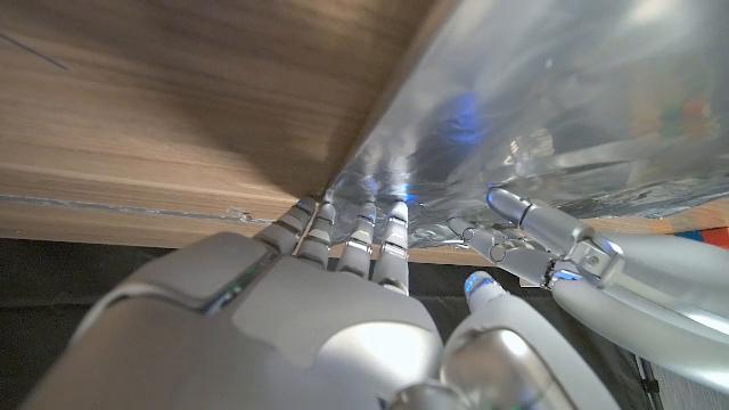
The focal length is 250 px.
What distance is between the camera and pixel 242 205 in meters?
0.219

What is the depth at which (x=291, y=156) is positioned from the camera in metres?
0.138

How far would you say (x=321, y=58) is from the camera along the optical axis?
0.079m

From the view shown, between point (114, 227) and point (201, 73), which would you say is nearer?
point (201, 73)

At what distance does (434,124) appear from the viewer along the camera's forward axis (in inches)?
3.77

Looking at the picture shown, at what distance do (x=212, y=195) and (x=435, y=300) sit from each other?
0.540 metres

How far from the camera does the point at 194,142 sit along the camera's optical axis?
0.127m

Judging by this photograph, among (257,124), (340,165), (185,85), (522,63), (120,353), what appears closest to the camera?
(120,353)

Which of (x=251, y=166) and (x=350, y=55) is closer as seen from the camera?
(x=350, y=55)

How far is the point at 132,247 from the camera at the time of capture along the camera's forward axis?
1.443ft

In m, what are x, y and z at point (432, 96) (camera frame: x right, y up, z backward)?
(0.020, 0.035, -0.081)

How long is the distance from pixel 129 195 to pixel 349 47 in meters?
0.226

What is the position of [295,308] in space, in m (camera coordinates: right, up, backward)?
(-0.018, -0.021, -0.062)

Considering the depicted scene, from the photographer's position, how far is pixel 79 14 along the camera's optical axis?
6.8cm

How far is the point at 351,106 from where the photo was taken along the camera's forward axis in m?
0.100

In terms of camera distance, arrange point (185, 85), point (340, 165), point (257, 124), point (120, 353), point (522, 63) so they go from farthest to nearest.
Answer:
point (340, 165), point (257, 124), point (185, 85), point (522, 63), point (120, 353)

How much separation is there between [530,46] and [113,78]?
0.133 meters

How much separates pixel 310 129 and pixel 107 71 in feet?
0.225

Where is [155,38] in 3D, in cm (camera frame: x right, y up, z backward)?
(-6.2, 4.7, -7.4)

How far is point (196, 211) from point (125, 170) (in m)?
0.084

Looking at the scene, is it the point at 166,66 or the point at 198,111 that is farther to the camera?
the point at 198,111

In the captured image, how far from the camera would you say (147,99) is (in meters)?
0.098
